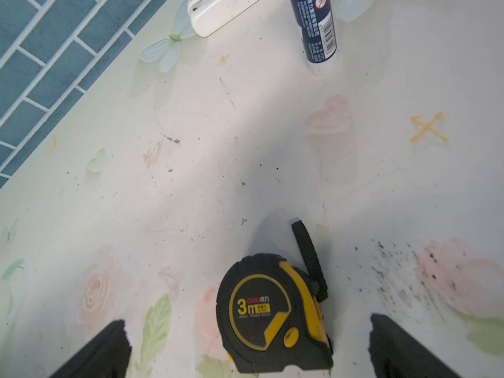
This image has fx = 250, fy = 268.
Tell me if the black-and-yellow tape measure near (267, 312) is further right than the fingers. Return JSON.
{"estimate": true}
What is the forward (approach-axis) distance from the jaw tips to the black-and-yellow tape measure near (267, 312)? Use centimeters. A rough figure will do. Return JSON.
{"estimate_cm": 4}
